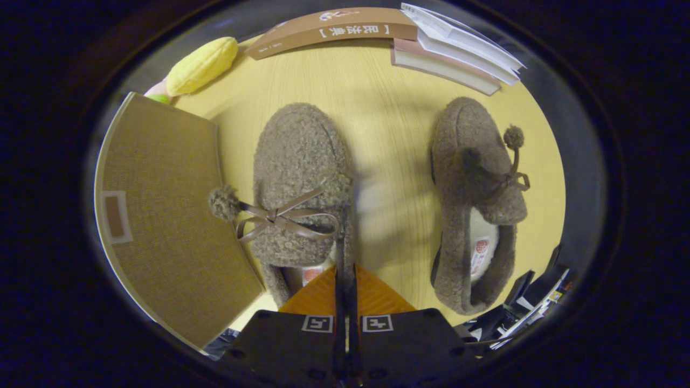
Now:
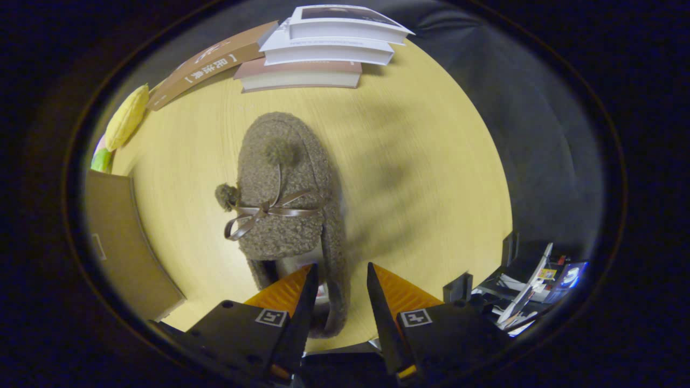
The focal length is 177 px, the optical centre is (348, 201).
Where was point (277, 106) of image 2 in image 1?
[429, 89]
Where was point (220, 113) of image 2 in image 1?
[366, 75]
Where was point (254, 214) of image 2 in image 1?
moved
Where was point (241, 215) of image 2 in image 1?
moved
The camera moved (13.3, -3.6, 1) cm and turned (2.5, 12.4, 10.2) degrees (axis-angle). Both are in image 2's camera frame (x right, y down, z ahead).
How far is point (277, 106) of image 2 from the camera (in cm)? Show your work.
Same point in image 1: (429, 89)
Lens distortion: too large to triangulate
Estimated depth ≈ 18.2 cm
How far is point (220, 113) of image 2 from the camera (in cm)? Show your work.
Same point in image 1: (366, 75)
Lens distortion: too large to triangulate
Estimated depth ≈ 16.7 cm
